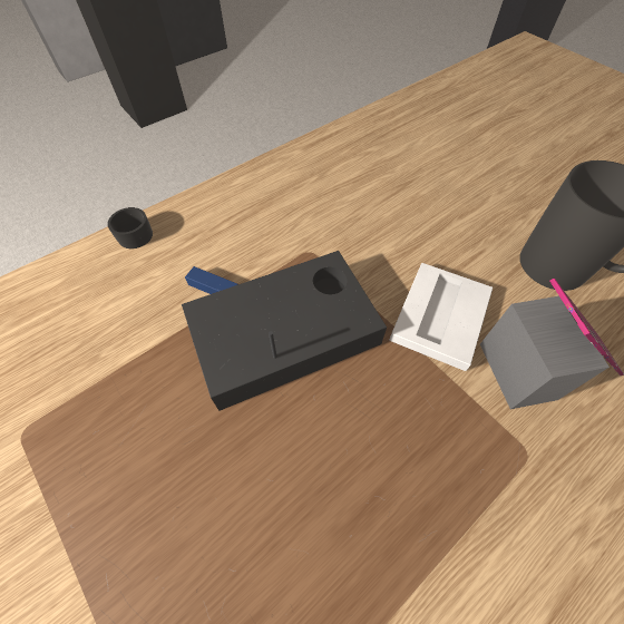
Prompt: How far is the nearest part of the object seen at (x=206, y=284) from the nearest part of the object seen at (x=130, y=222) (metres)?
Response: around 0.094 meters

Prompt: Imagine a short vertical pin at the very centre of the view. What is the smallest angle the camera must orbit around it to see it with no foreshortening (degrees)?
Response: around 58 deg

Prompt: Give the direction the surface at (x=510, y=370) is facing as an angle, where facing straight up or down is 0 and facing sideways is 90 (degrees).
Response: around 90 deg

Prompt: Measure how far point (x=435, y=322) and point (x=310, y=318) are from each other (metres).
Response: around 0.153 meters

